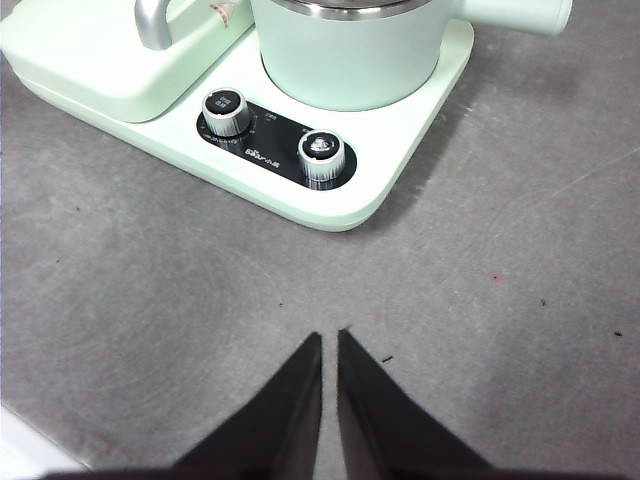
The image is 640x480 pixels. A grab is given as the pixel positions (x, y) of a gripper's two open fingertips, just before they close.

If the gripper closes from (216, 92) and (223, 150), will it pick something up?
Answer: Yes

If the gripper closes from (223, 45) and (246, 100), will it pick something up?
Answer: No

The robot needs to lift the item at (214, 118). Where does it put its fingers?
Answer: [[224, 84], [235, 157]]

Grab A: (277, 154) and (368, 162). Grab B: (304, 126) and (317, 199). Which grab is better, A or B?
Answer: A

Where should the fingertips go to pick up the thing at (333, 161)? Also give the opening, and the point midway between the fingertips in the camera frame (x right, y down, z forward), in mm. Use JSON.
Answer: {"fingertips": [[285, 161], [358, 158]], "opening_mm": 54, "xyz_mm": [-5, -57, 330]}

